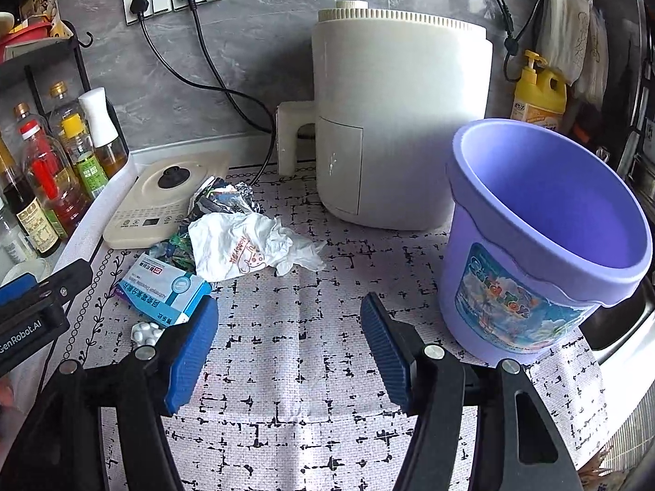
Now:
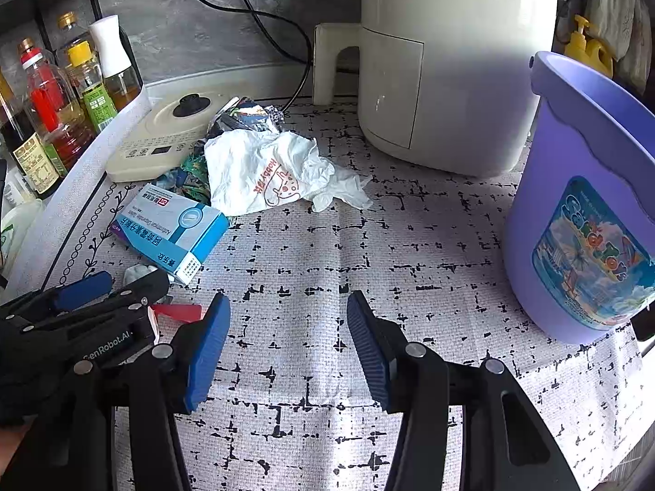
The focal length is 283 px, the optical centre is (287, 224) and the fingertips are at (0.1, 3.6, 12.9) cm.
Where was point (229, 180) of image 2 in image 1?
[209, 253]
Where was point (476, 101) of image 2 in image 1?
[413, 170]
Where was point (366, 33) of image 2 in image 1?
[318, 117]
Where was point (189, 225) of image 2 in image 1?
[181, 291]
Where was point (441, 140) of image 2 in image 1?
[384, 205]
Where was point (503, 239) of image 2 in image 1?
[439, 285]
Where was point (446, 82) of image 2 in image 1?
[384, 159]
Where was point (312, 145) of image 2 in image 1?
[273, 224]
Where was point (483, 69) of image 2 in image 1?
[417, 143]
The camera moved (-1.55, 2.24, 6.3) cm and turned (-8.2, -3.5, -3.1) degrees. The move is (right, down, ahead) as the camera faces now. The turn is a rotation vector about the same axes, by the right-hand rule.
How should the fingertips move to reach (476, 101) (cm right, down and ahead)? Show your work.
In image 1: (413, 170)
Lens distortion: too large to triangulate
Estimated depth ~ 19.0 cm
Right of the camera ~ 16.6 cm
Down from the camera ~ -10.8 cm
Offset = (right, down, depth) - fingertips = (16.6, -10.8, 19.0) - (0.1, 3.6, 12.9) = (16.5, -14.4, 6.1) cm
Would the fingertips close on that exact spot? no
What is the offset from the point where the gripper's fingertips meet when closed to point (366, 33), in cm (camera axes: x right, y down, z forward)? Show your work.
In image 1: (318, 117)
Lens distortion: too large to triangulate
Estimated depth ~ 21.9 cm
Right of the camera ~ 7.6 cm
Down from the camera ~ -18.4 cm
Offset = (right, down, depth) - fingertips = (7.6, -18.4, 21.9) - (0.1, 3.6, 12.9) = (7.5, -22.0, 9.0) cm
Would the fingertips close on that exact spot? no
